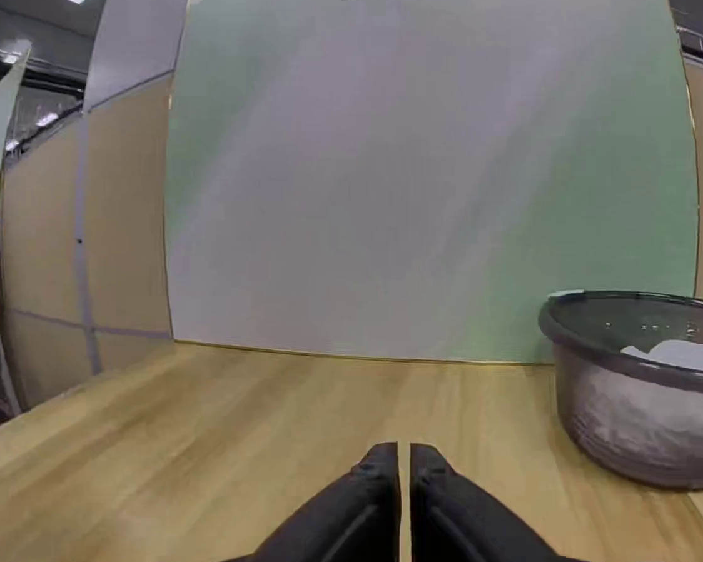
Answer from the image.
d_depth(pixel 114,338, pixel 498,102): 14 inches
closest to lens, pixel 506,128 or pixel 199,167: Pixel 506,128
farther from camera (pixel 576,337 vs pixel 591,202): Pixel 591,202
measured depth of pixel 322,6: 24 inches
